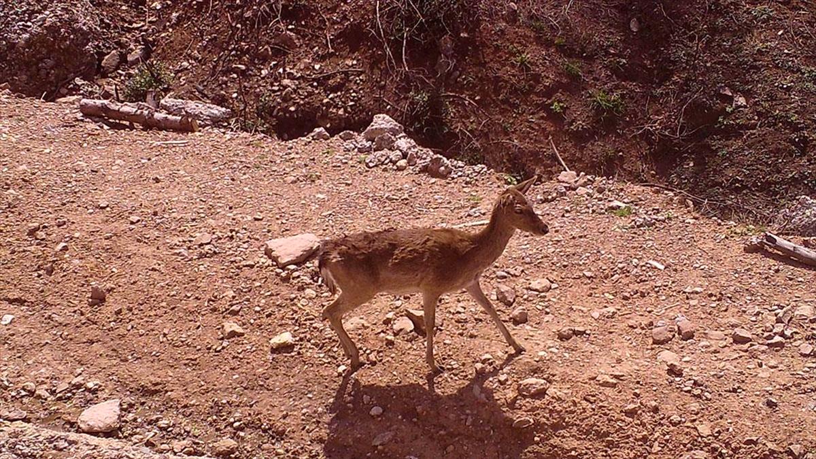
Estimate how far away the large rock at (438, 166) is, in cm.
898.4
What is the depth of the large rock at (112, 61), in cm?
1043.8
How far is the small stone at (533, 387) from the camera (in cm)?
587.5
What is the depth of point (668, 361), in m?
6.11
